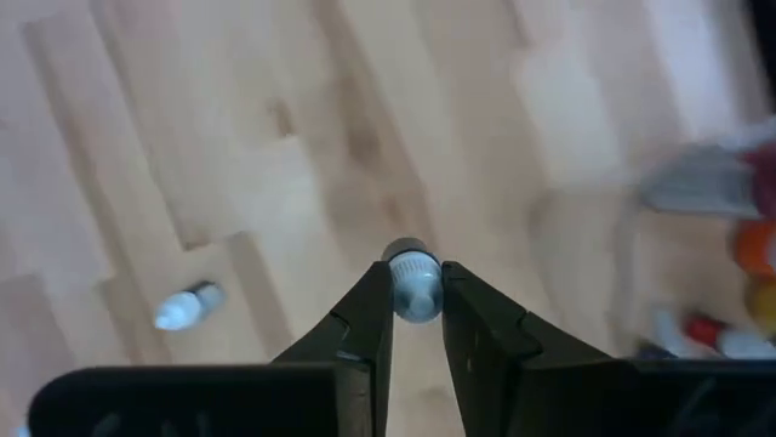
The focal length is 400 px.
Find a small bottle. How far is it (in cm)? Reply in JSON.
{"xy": [187, 307], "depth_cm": 20.2}
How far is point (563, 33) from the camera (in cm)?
23.0
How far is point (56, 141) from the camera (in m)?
0.23
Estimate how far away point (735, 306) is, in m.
0.24
